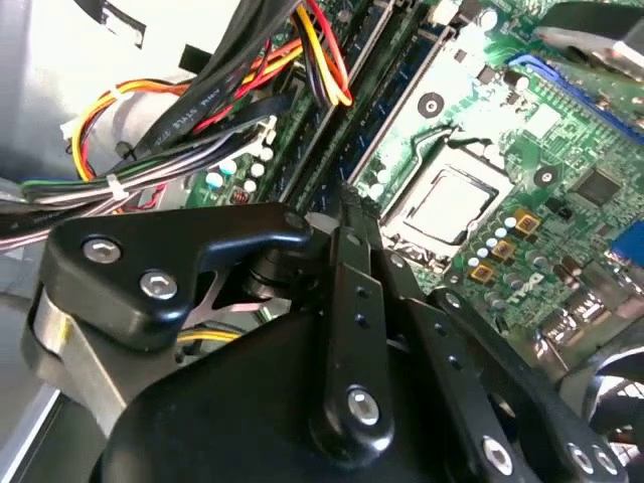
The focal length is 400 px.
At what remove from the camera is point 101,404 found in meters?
0.064

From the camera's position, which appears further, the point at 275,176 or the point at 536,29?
the point at 275,176

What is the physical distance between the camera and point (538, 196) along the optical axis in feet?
0.680

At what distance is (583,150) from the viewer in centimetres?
19.3

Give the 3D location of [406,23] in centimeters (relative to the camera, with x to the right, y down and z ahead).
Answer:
(3.3, -8.3, 15.3)

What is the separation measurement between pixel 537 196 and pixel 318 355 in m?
0.180

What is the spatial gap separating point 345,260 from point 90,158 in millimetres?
162

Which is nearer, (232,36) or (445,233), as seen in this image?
(232,36)

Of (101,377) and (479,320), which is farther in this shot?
(479,320)

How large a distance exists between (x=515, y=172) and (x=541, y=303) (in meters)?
0.101

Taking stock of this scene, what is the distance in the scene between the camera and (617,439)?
0.187 m

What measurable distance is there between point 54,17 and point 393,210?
17.4 cm

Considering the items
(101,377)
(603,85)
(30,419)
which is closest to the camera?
(101,377)

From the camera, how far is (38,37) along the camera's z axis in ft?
0.568

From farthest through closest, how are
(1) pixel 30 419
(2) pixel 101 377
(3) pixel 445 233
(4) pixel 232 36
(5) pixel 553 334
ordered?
(5) pixel 553 334 → (3) pixel 445 233 → (1) pixel 30 419 → (4) pixel 232 36 → (2) pixel 101 377

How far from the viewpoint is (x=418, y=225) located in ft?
0.677

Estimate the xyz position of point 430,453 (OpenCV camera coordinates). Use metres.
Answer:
(0.019, 0.037, 0.068)

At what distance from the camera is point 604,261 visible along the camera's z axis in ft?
0.760

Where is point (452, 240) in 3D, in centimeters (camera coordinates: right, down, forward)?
(7.0, 0.1, 21.3)

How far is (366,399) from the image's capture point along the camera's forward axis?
0.064 meters

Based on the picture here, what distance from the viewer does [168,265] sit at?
0.076 metres

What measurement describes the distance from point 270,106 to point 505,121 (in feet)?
0.376

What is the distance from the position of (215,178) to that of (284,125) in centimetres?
4.1
